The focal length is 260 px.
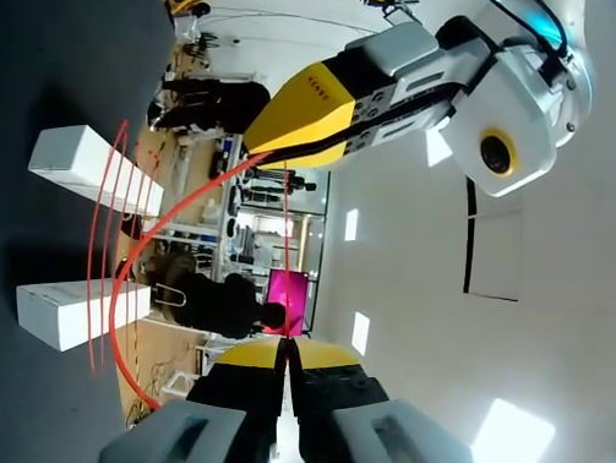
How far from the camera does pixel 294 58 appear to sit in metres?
2.52

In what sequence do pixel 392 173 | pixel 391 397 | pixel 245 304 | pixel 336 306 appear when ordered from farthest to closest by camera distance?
1. pixel 336 306
2. pixel 392 173
3. pixel 391 397
4. pixel 245 304

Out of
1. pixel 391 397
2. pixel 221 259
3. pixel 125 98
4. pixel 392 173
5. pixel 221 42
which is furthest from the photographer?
pixel 392 173

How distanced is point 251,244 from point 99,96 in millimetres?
3130

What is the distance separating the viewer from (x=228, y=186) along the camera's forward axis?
1.88m

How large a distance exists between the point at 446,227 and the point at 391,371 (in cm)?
173.4

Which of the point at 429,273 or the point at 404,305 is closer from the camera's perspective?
the point at 429,273

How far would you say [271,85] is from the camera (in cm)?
310.4

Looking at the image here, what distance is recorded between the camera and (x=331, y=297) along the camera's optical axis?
17.818ft

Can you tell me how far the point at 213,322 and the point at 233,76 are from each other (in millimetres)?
2162

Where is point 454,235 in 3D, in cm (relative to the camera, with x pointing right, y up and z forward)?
(128.8, -4.2, 199.5)

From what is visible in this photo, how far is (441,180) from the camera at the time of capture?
2.27 m

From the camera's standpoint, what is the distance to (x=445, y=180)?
2204 millimetres

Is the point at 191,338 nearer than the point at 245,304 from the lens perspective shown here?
No

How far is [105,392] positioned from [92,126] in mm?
580

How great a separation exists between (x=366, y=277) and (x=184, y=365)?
10.231 feet

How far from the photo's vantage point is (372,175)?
4208 mm

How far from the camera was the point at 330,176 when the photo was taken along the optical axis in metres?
5.52

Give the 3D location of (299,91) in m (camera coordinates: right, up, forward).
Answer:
(-0.003, 0.058, 0.096)

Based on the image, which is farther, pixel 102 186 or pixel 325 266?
pixel 325 266

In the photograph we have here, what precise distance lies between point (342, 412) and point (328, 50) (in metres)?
3.06

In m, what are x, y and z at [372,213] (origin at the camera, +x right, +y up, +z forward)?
(1.051, 0.283, 4.080)

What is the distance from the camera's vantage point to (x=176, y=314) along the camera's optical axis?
1.48 meters
